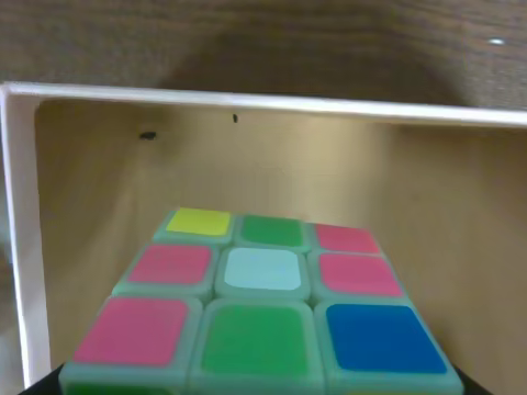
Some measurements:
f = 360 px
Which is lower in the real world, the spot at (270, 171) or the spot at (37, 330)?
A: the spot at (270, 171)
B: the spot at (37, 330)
A
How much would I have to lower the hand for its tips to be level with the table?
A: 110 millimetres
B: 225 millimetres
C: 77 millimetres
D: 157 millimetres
A
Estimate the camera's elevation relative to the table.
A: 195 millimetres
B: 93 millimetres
A
